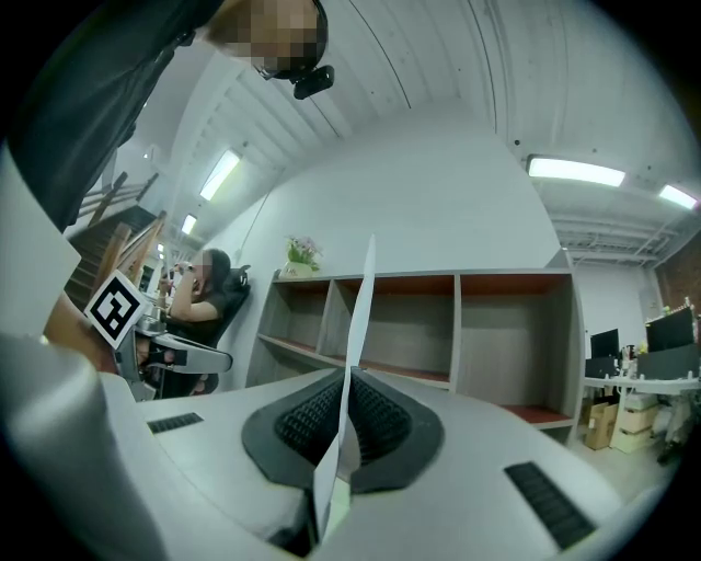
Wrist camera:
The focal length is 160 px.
Can you tell how far the point at (274,276) is from the camera (centimetres)?
64.1 cm

The point at (332,150) and the point at (411,206): which of them is farther from the lens?
the point at (332,150)

How far into the scene is the point at (269,364), counting from the camera (centimetres)?
59.1 cm

What is the depth value of the point at (295,241) (centimetres)?
61.0 cm

dist the point at (274,276) to the point at (332,150) (centimetres)?
137.2 cm

Next, the distance between the point at (411,206) and the point at (415,333). Use centimetres.
47.9 cm

Which object lies further away from the lens, the point at (415,333) or the point at (234,339)?
the point at (234,339)

